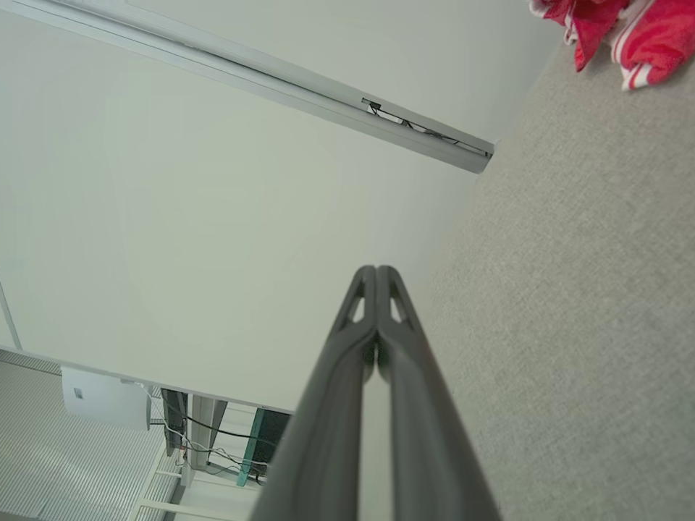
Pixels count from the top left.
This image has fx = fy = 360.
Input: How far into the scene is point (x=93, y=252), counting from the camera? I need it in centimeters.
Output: approximately 88.1 cm
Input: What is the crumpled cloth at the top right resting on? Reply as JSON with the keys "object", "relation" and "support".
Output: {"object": "crumpled cloth", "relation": "on", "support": "grey surface"}
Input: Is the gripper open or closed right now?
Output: The gripper is closed, with its two fingertips together.
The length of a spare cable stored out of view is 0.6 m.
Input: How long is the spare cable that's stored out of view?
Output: The spare cable is 0.6 m long.
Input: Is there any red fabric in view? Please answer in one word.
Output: Yes
